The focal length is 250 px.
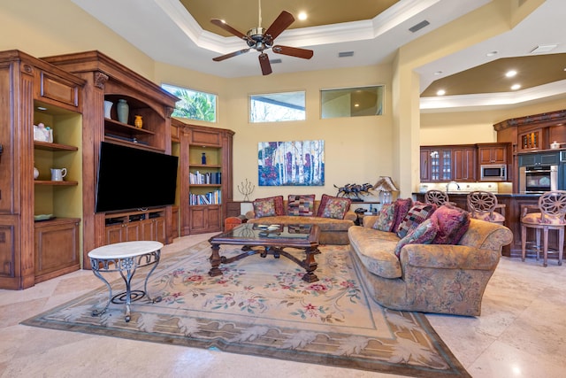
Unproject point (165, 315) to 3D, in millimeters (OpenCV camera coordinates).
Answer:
(-1026, 1108, 2215)

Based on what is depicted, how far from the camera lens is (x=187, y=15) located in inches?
180

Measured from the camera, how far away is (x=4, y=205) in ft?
9.36

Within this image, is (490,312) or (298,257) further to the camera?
(298,257)

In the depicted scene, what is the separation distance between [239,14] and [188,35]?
1056 mm

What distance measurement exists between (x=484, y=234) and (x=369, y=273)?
1035 millimetres

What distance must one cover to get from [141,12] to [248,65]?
231 cm

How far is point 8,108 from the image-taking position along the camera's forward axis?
283 cm

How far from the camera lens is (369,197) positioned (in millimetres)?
6012

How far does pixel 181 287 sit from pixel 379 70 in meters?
6.02

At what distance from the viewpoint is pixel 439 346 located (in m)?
1.78

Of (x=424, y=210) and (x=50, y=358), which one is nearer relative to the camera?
(x=50, y=358)

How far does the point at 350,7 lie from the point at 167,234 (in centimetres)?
537

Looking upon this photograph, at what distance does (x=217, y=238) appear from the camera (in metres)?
3.25

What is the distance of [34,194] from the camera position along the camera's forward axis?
335 centimetres

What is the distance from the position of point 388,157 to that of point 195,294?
506 centimetres

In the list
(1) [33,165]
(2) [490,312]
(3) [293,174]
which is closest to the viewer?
(2) [490,312]

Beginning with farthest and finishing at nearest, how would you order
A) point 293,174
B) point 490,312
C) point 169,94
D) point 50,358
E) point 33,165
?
1. point 293,174
2. point 169,94
3. point 33,165
4. point 490,312
5. point 50,358

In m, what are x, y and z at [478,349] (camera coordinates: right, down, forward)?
(1.35, 1.11, 1.76)

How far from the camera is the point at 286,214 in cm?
568

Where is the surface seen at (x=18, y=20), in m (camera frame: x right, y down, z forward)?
(-3.38, -2.15, 3.23)

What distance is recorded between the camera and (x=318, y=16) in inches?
185

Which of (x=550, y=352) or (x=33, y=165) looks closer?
(x=550, y=352)
